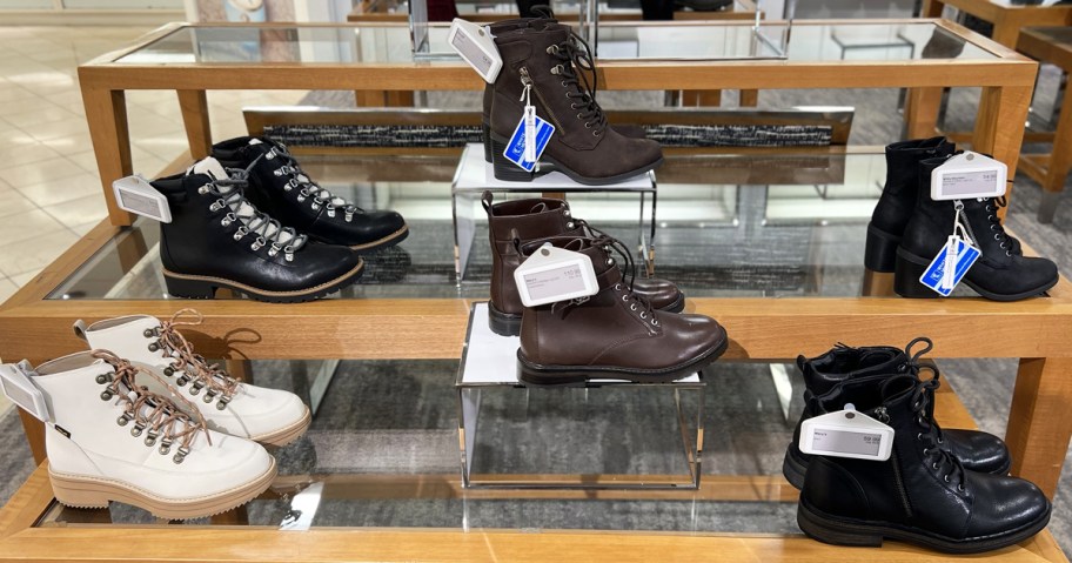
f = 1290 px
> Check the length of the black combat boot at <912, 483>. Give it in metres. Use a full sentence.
Physically, the black combat boot at <912, 483> is about 0.3 m in length.
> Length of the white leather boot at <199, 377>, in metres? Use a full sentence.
From one end to the other, the white leather boot at <199, 377> is roughly 0.3 m.
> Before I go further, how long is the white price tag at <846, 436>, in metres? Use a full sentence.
At full length, the white price tag at <846, 436> measures close to 0.1 m.
